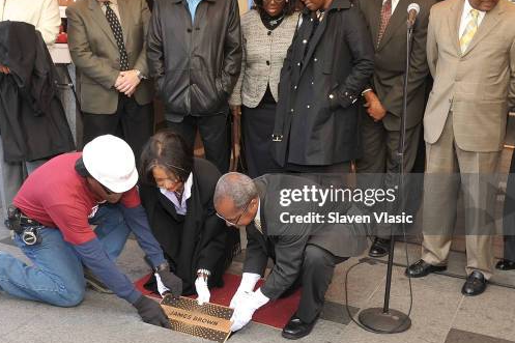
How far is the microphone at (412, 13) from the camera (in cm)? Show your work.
Edge pixels: (416, 3), (408, 27)
True size across the line of sight ≈ 11.3 cm
Size in the image = √((416 - 408)² + (27 - 3)²) = 25 px
Focal length ≈ 660 px
Depth = focal length · true size / size in the image = 660 · 11.3 / 25 = 298.3 cm
